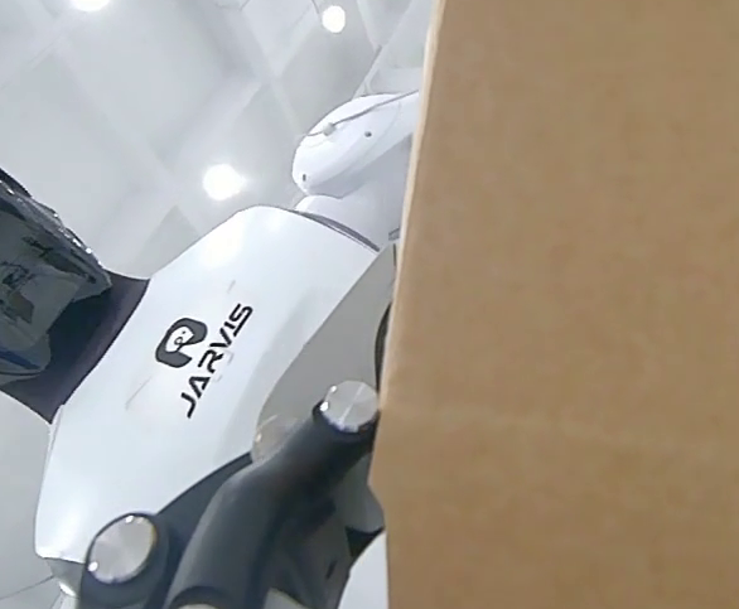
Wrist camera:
Where along the depth axis is the spot at [120, 448], counting from the camera?
1.2 feet

How far apart are the spot at [298, 29] and the spot at [196, 110] in real space, point to point?
3.2 feet

the camera and the spot at [106, 382] more than 2.3 feet apart? Return a boolean.
false

